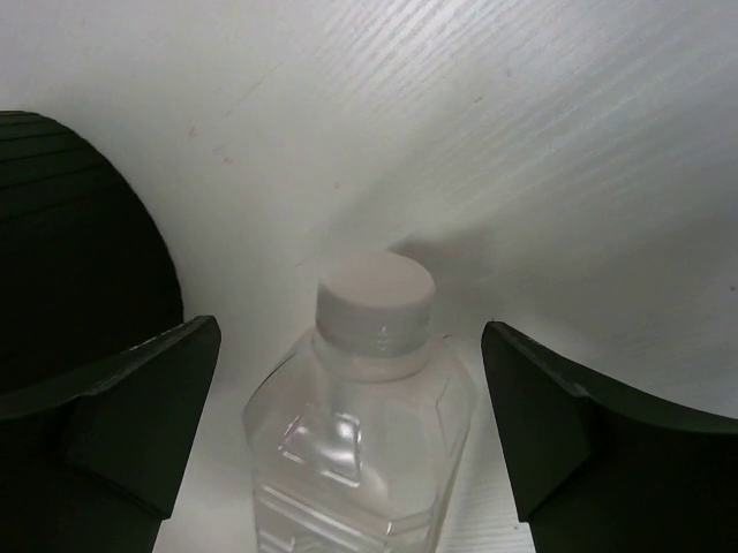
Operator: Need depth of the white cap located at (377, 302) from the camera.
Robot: 0.153 m
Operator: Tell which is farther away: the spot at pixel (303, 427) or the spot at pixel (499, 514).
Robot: the spot at pixel (499, 514)
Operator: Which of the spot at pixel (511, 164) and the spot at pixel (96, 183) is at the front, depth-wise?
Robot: the spot at pixel (511, 164)
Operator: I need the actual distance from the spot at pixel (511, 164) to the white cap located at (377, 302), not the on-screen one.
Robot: 0.066 m
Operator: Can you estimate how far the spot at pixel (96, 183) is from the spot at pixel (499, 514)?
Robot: 0.276 m
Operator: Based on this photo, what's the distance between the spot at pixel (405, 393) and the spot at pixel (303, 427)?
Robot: 0.039 m
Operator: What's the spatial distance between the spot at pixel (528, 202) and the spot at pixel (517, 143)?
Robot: 0.021 m
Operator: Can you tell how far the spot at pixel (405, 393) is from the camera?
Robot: 0.167 m
